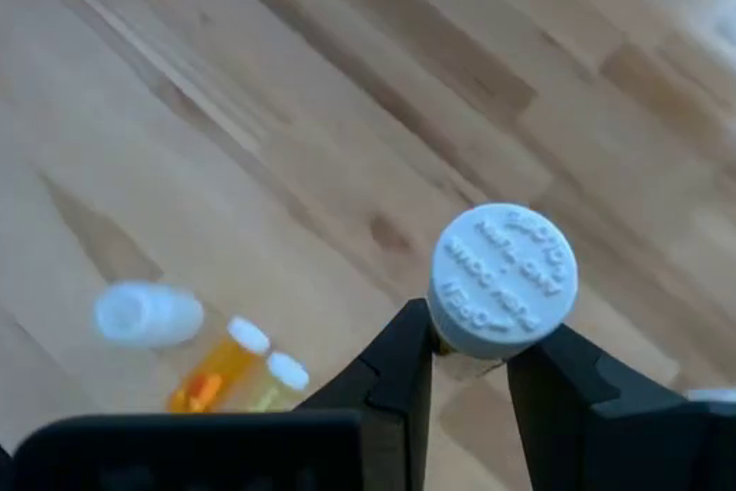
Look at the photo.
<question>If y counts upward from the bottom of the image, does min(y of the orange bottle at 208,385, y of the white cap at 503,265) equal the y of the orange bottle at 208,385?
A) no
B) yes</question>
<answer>B</answer>
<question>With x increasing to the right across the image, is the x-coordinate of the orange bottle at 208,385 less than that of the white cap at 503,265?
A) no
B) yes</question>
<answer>B</answer>
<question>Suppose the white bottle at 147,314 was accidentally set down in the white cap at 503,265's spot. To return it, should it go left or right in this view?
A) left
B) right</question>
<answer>A</answer>
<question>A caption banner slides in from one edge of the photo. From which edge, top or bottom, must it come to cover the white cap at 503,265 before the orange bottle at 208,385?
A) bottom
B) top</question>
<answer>B</answer>
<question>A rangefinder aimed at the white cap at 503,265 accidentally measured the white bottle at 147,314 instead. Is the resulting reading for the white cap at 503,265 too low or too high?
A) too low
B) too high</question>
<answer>B</answer>
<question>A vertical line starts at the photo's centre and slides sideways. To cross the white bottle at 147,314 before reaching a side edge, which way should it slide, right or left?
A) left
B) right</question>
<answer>A</answer>
